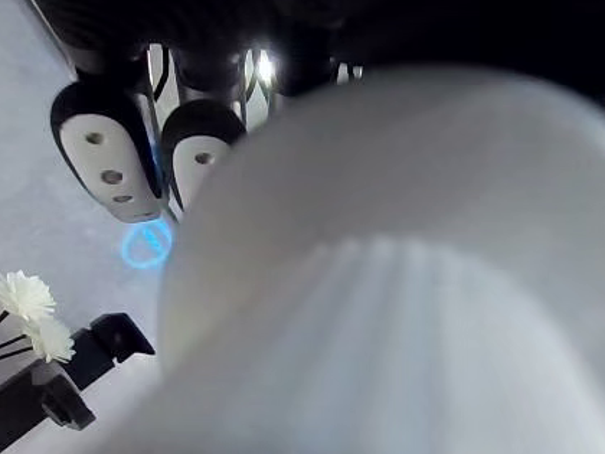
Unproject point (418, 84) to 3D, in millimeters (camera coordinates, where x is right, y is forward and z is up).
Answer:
(20, 78, 25)

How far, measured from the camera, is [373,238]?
80 millimetres

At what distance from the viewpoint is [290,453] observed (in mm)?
83

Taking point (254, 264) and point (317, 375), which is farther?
point (254, 264)

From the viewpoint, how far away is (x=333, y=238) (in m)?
0.08

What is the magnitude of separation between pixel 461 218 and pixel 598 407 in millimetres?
47

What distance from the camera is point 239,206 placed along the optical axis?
96 millimetres

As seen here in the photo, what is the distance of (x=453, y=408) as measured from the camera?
0.08 m

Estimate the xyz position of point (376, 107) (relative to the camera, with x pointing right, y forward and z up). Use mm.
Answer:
(14, 82, 22)

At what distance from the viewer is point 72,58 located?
8.9cm

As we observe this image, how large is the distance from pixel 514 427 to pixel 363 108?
68mm

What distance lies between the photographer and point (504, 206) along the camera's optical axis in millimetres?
77

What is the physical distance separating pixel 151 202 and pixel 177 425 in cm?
5.7

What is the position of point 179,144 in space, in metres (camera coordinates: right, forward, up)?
(-0.027, 0.098, 0.018)

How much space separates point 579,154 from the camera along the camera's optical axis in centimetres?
7.2

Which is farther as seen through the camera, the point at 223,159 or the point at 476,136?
the point at 223,159

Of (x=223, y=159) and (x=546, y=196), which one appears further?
(x=223, y=159)

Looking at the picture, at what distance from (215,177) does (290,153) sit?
2.0cm

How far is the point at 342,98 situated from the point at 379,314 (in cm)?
4.3

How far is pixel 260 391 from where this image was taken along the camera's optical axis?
0.260ft
